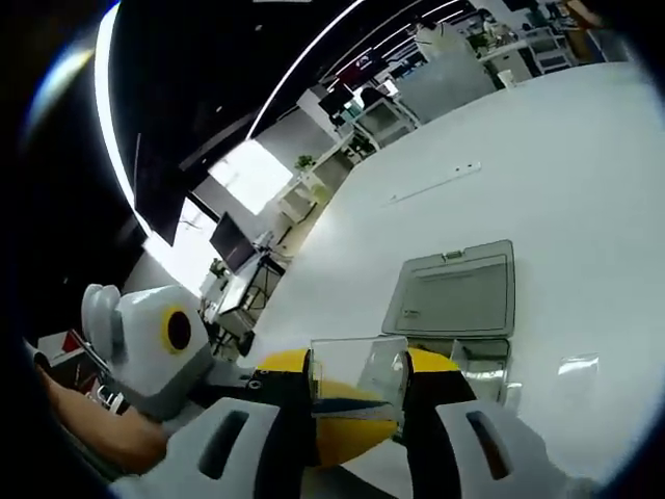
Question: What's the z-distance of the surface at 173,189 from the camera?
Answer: approx. 60.6 cm

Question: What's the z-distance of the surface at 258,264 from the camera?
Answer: approx. 81.7 cm

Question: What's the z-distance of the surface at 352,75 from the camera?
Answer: approx. 216.6 cm

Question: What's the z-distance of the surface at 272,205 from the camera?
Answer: approx. 476.5 cm

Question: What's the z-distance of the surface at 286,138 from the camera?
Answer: approx. 497.1 cm

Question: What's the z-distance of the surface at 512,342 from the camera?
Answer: approx. 16.9 cm

